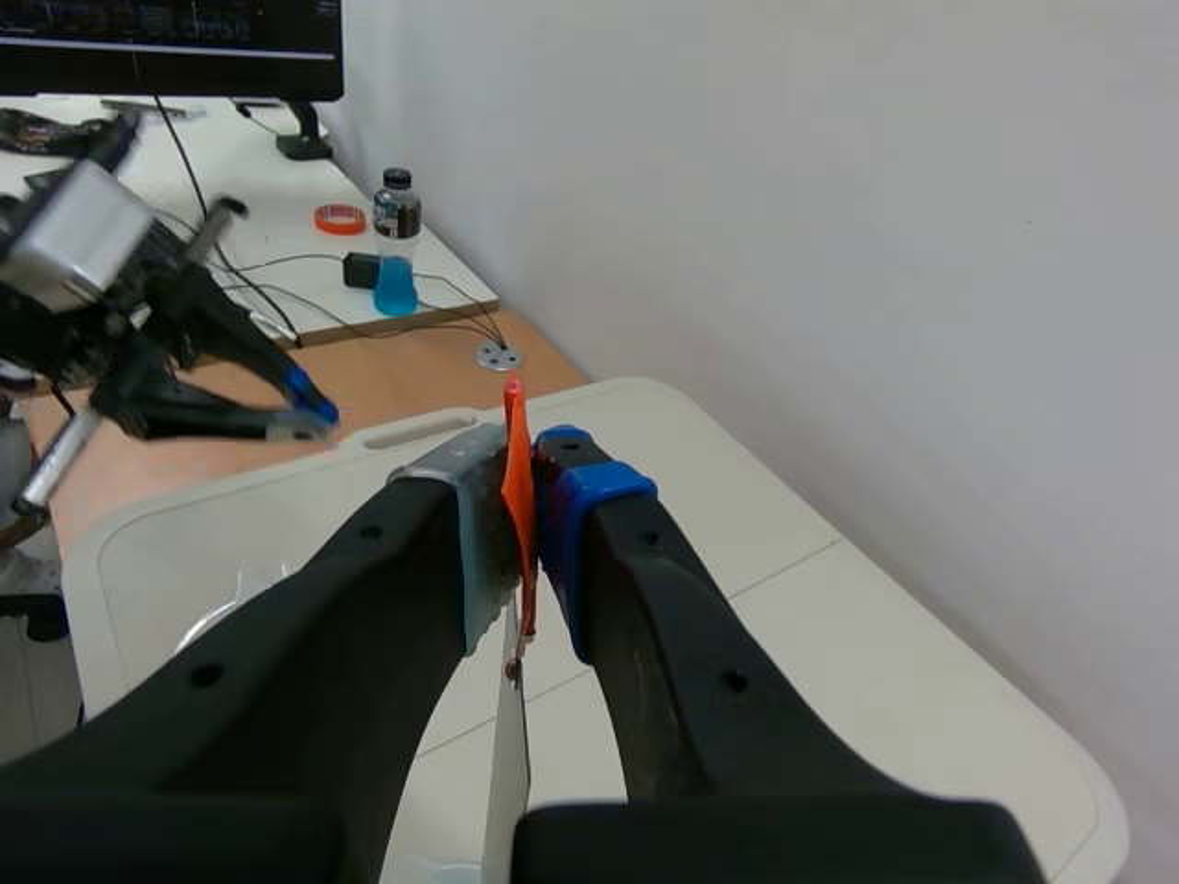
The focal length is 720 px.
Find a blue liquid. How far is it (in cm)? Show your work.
Location: (395, 295)
Edge pixels: (396, 256), (396, 315)
Apparent size = 315 - 256 = 59 px
Physical size ≈ 9.1 cm
Depth = focal length × physical size / apparent size = 720 × 9.1 / 59 = 111.1 cm
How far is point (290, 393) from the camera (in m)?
0.324
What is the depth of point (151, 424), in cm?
29.5
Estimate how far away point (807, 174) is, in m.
0.710
